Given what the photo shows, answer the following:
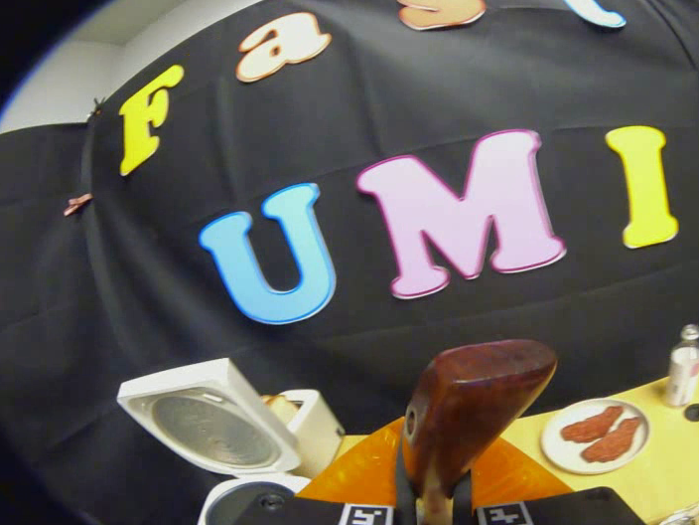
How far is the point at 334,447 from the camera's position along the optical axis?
24.10 inches

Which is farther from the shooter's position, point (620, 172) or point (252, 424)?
point (620, 172)

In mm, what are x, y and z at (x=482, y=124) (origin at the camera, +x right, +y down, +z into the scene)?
(243, -315, 540)

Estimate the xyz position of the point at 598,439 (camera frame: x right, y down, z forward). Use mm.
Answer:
(416, 363, 352)

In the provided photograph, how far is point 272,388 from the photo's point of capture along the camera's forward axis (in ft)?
2.555

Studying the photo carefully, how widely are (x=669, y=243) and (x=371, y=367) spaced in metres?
0.804

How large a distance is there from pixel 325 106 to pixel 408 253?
399 mm

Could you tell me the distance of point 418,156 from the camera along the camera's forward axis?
22.84 inches

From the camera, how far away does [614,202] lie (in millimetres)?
495

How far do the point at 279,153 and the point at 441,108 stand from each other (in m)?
0.352

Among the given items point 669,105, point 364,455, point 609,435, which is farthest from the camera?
point 669,105

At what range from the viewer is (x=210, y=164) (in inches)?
26.82

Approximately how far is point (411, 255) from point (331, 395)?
1.478 ft

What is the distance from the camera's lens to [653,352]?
51.0cm

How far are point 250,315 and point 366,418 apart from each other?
0.412 metres

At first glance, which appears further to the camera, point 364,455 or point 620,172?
point 620,172

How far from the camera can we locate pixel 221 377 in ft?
1.095

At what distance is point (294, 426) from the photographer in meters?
0.550

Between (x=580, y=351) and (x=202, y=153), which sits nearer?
(x=580, y=351)

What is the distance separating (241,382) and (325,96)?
0.621 m

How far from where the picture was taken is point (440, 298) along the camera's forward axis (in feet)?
2.055

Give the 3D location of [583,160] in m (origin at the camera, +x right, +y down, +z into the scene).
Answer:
(0.461, -0.253, 0.498)

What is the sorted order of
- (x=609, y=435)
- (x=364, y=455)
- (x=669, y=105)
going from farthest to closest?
1. (x=669, y=105)
2. (x=609, y=435)
3. (x=364, y=455)
